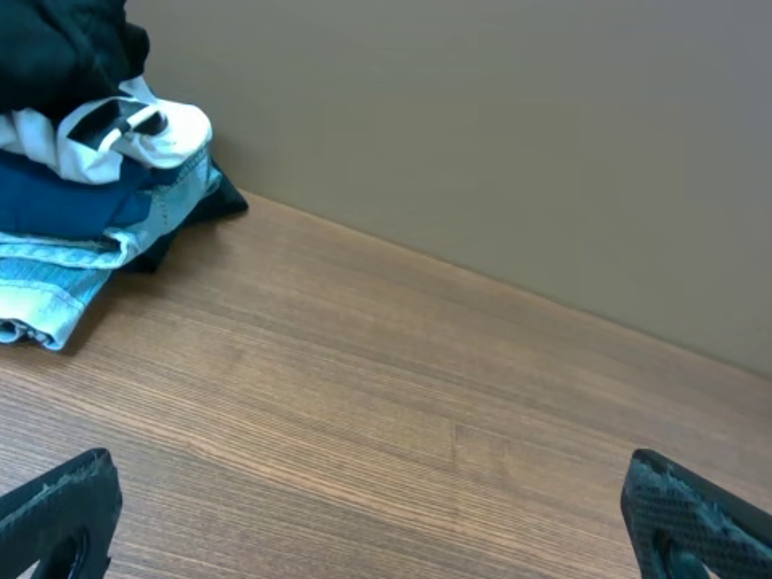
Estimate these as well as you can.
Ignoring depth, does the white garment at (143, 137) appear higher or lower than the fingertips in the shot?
higher

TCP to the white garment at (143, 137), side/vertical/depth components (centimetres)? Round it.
16 cm left / 1 cm up / 30 cm forward

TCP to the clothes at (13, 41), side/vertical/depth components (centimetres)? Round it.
19 cm left / 7 cm up / 23 cm forward

